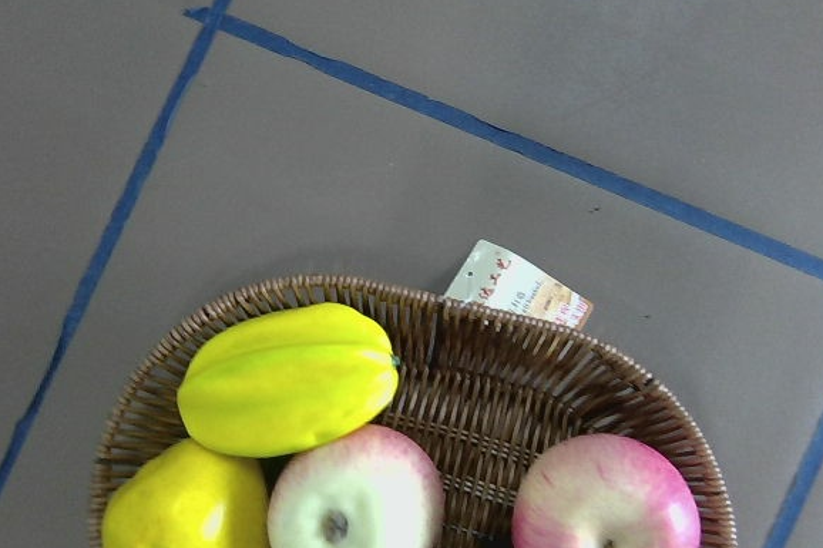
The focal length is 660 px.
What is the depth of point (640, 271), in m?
0.356
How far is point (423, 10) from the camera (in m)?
0.369
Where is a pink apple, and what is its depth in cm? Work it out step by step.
Location: (607, 520)
Endpoints: (513, 530), (699, 530)
Size in pixels = 699 - 513 = 186 px
Physical size ~ 7.8 cm
Depth = focal length * physical size / size in pixels = 660 * 7.8 / 186 = 27.7 cm
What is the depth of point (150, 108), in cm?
37.6
